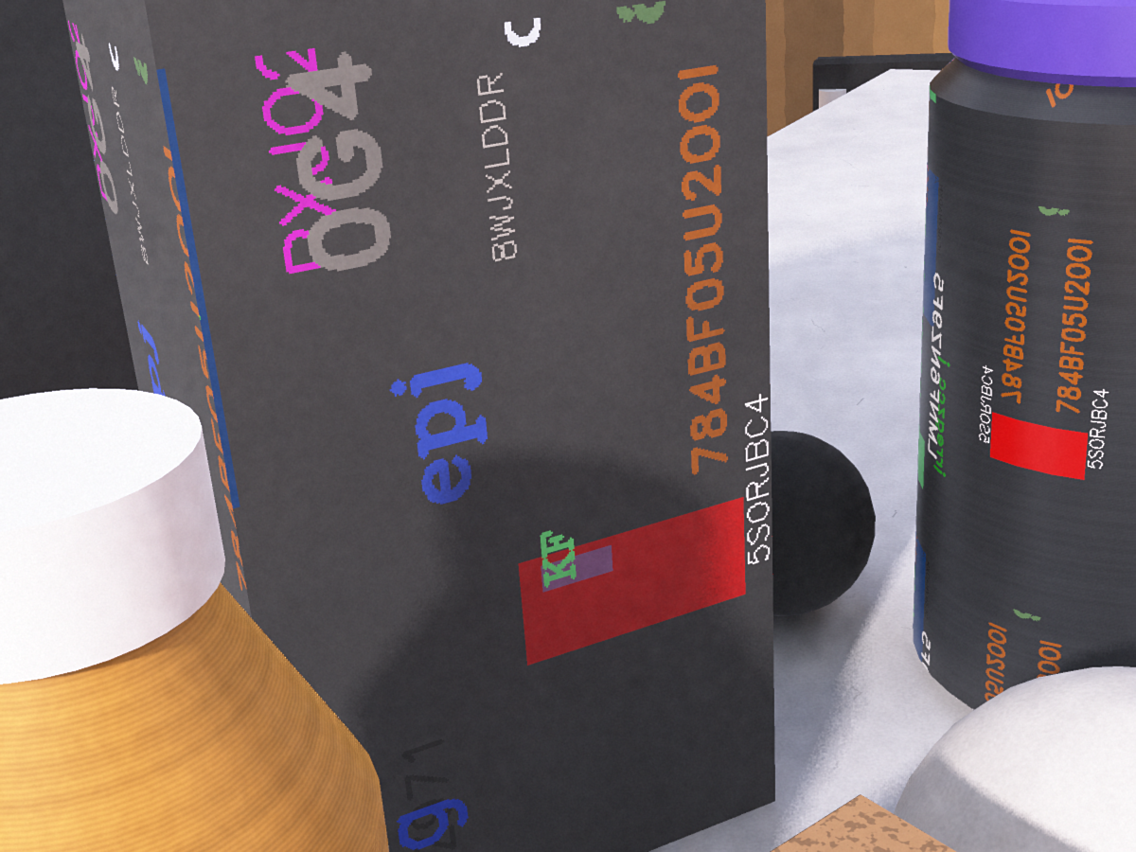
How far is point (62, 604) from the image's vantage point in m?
0.113

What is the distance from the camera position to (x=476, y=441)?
0.223 metres

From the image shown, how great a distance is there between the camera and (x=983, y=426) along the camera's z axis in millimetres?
270

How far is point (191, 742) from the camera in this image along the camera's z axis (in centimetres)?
12.2

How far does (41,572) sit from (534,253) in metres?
0.117

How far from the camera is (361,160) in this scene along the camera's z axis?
0.200 meters

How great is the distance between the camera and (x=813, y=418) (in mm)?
447

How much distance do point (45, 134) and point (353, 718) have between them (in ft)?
1.208

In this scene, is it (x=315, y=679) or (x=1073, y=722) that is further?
(x=315, y=679)

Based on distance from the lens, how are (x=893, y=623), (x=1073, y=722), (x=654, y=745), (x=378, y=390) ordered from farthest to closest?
(x=893, y=623) → (x=654, y=745) → (x=378, y=390) → (x=1073, y=722)

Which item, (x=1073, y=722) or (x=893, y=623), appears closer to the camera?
(x=1073, y=722)

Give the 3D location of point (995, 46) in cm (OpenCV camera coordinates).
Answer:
(7.3, -6.4, 24.8)

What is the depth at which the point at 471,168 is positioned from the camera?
0.208 meters

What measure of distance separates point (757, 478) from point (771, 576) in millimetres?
20

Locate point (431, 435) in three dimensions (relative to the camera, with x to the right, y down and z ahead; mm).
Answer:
(-20, 1, 219)

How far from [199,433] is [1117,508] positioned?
0.611ft

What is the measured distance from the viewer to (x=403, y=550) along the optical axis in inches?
8.78

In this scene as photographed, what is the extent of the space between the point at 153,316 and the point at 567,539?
7.5 centimetres

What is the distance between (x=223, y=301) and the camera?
0.648 ft

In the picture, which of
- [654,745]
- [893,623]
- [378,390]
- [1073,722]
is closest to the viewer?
[1073,722]

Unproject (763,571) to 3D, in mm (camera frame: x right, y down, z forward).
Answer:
(34, 26, 258)

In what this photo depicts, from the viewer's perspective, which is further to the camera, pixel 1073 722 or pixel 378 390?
pixel 378 390

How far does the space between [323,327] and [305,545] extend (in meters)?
0.033
